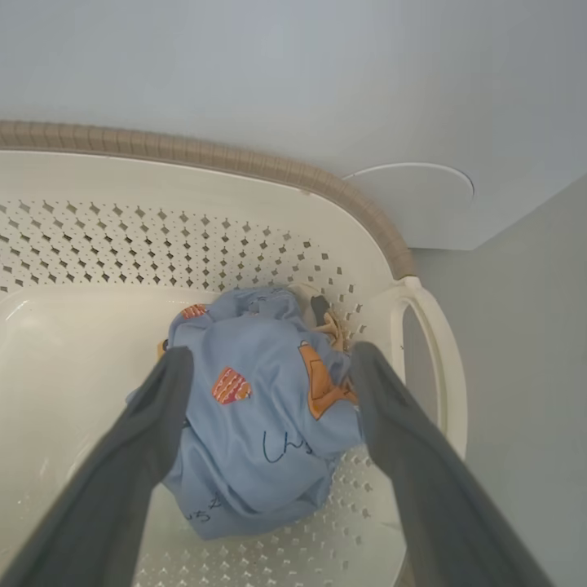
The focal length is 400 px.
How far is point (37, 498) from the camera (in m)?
0.255
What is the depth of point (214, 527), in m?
0.219
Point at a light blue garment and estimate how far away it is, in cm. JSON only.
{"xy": [249, 478], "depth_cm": 19.8}
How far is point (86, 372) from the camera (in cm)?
28.4
